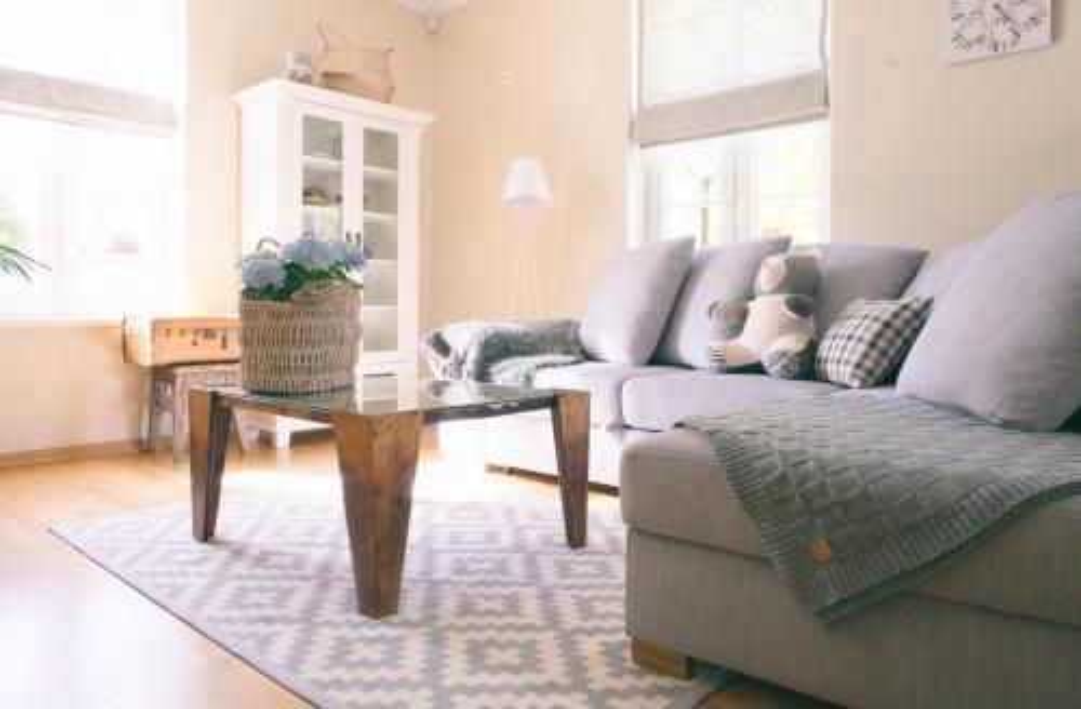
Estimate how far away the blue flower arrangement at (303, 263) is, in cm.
214.3
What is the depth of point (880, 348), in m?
2.424
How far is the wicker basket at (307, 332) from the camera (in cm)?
214.3
